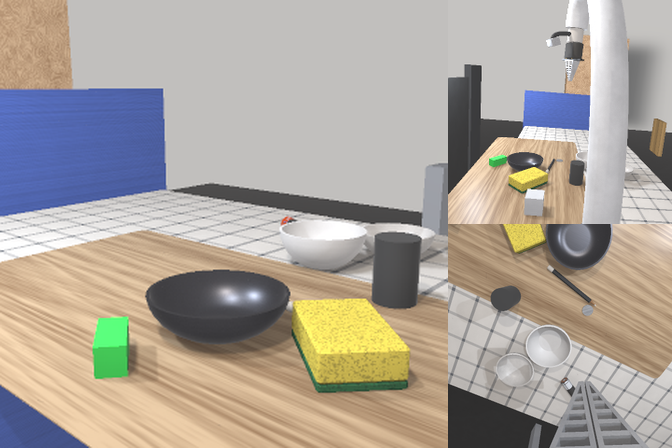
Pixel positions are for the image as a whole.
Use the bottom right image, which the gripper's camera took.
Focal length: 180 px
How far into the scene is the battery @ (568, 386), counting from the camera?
about 18.0 inches
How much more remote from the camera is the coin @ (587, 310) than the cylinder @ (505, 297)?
about 2.7 inches
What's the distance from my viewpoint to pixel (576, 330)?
about 16.9 inches
